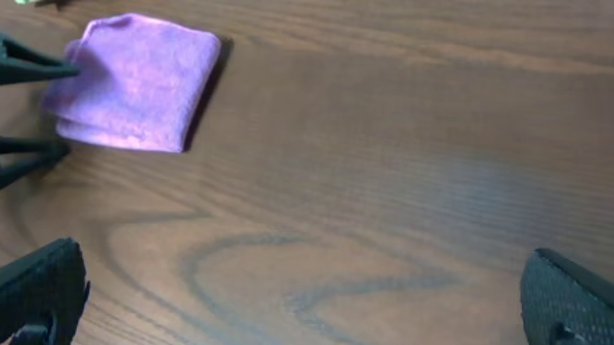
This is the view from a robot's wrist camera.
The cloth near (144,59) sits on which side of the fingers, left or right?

Left

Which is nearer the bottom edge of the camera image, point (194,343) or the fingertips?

Point (194,343)

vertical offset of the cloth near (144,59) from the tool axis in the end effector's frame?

Down: 6.1 centimeters

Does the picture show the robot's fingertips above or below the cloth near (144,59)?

Below

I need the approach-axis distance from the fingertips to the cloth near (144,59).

Approximately 34.8 centimeters

